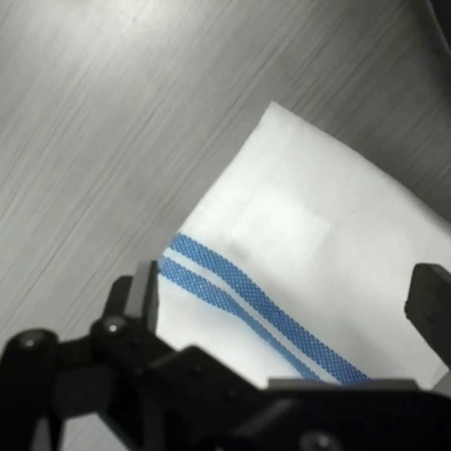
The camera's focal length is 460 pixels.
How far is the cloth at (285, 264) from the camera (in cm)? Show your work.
True span ~ 14.5 cm
Edge pixels: (199, 201), (441, 378)
Span in the image = sqrt((441 - 199)**2 + (378 - 201)**2) = 300 px
Depth = focal length * true span / span in the image = 460 * 14.5 / 300 = 22.2 cm
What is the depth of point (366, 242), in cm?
21.4
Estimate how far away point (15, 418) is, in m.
0.083
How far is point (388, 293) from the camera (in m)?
0.218
